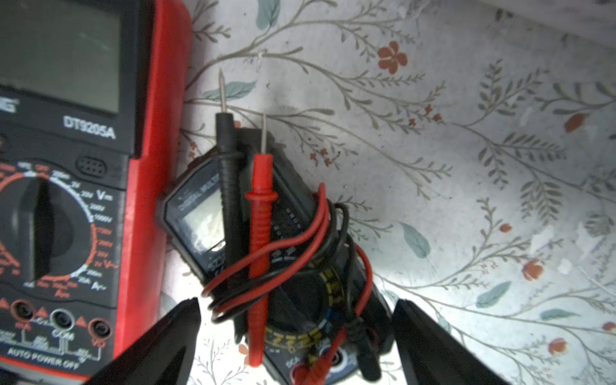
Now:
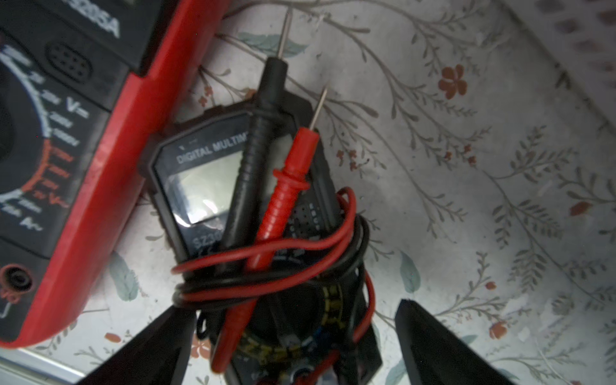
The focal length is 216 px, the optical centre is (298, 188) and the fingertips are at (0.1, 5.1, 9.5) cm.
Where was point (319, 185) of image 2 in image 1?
[288, 192]
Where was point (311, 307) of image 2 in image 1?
[316, 294]
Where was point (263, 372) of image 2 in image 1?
[294, 359]
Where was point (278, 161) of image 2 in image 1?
[250, 184]
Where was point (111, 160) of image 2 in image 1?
[135, 224]
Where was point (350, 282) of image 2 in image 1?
[342, 263]
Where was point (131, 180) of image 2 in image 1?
[156, 233]
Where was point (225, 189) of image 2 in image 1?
[218, 219]
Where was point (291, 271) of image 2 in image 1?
[286, 267]
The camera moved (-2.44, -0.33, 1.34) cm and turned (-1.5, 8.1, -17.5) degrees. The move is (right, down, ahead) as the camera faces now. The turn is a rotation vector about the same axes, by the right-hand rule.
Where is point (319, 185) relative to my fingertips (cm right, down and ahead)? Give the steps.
Match in image 1: (288, 192)
Lens distortion: small
Without the rotation = (288, 192) rotated by (1.5, -8.1, 17.5) degrees = (258, 179)
Parallax in x = 258 - 319 = -61 px
Pixels from centre = 258 - 298 = -40 px
Depth = (focal length * move right - pixels from centre * move ahead) / parallax = (216 * (-2.44) - (-40) * 1.34) / (-61) = (-527.04 - (-53.6)) / (-61) = -473.44 / (-61) = 7.8 cm
Right of the camera = (x - centre x) * depth / focal length = (319 - 298) * 7.8 / 216 = 0.8 cm
Down from the camera = (y - centre y) * depth / focal length = (185 - 188) * 7.8 / 216 = -0.1 cm
From the fingertips = (right, down, depth) - fingertips = (0.8, -0.1, 7.8) - (0.1, 5.1, 9.5) = (0.7, -5.2, -1.7) cm
Is that point where the fingertips would close? no
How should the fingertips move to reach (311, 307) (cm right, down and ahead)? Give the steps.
Match in image 1: (316, 294)
Lens distortion: small
Without the rotation = (316, 294) rotated by (1.5, -8.1, 17.5) degrees = (254, 284)
Parallax in x = 254 - 311 = -57 px
Pixels from centre = 254 - 298 = -44 px
Depth = (focal length * move right - pixels from centre * move ahead) / parallax = (216 * (-2.44) - (-44) * 1.34) / (-57) = (-527.04 - (-58.96)) / (-57) = -468.08 / (-57) = 8.2 cm
Right of the camera ~ 0.5 cm
Down from the camera ~ 4.2 cm
From the fingertips = (right, down, depth) - fingertips = (0.5, 4.2, 8.2) - (0.1, 5.1, 9.5) = (0.4, -0.9, -1.3) cm
Is that point where the fingertips would close? maybe
